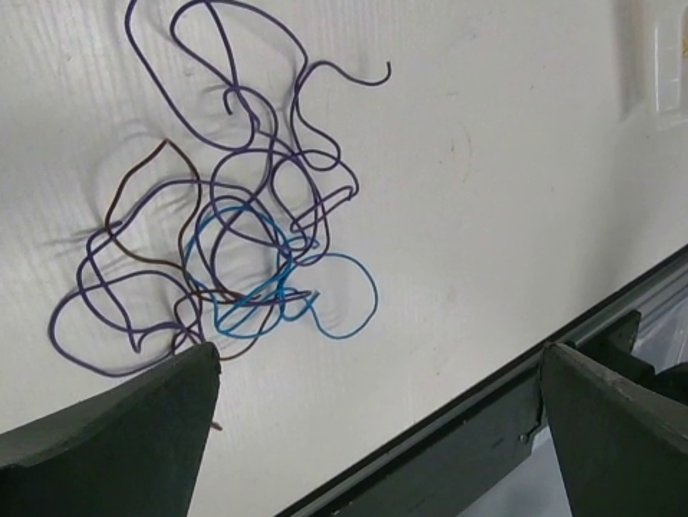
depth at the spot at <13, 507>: 6.9cm.
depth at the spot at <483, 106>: 37.9cm.
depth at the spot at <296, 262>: 32.2cm.
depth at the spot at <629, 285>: 65.3cm.
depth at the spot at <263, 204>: 30.1cm.
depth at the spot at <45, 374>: 26.3cm.
